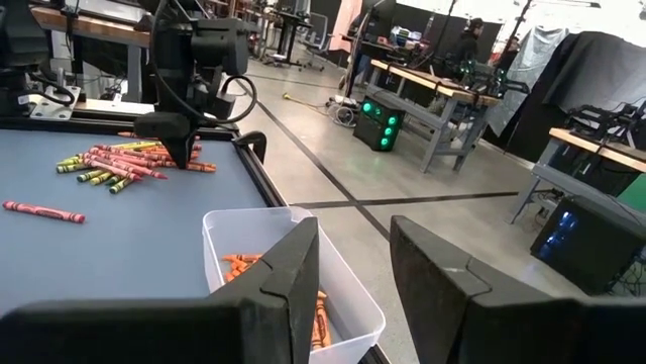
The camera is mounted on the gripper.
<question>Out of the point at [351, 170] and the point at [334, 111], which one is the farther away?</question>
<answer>point at [334, 111]</answer>
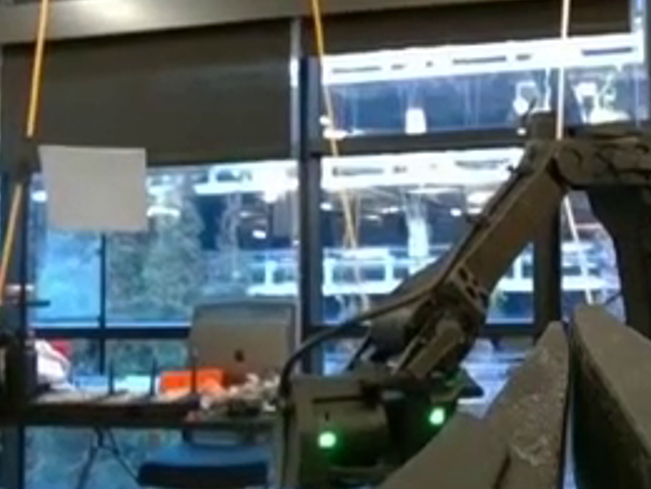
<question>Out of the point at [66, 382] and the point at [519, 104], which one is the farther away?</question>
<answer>point at [519, 104]</answer>
